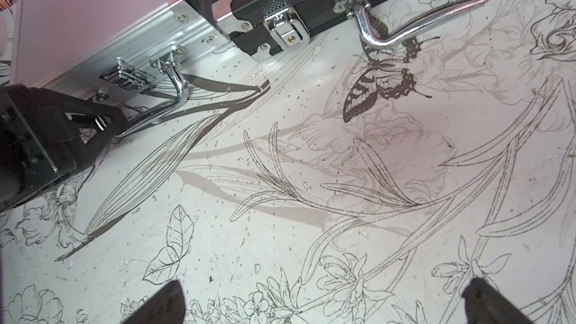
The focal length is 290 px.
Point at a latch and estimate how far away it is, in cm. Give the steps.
Position in the image: (284, 24)
Endpoints: (277, 11), (295, 46)
Span in the image = sqrt((295 - 277)^2 + (46 - 11)^2) = 39 px
True span: about 3.0 cm
Depth = focal length * true span / span in the image = 290 * 3.0 / 39 = 22.3 cm
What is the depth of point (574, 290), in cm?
16.1
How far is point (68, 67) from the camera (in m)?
0.26
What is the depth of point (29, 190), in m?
0.21
